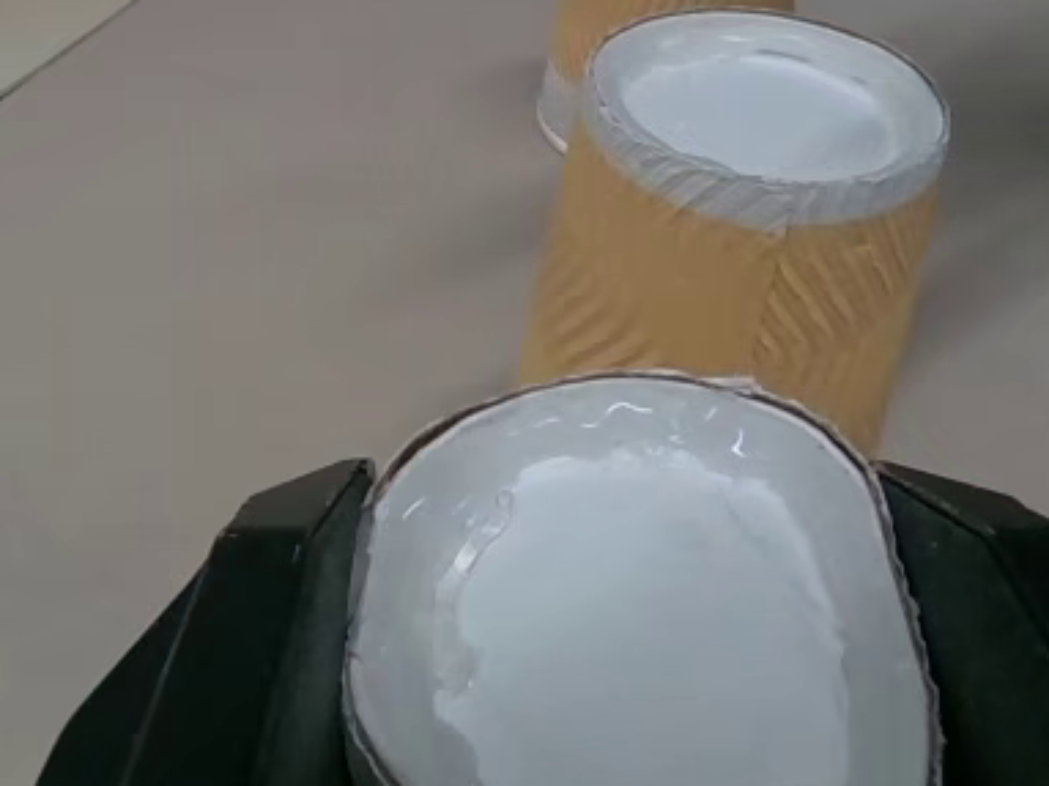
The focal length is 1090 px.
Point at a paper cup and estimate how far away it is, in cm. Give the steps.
Location: (639, 702)
Endpoints: (348, 718), (934, 731)
Span in pixels = √((934 − 348)² + (731 − 718)²) = 586 px
Real span ≈ 4.2 cm
Depth = focal length × real span ÷ span in pixels = 1090 × 4.2 ÷ 586 = 7.8 cm
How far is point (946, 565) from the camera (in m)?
0.083
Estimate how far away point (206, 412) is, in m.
0.207
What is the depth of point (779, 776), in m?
0.072
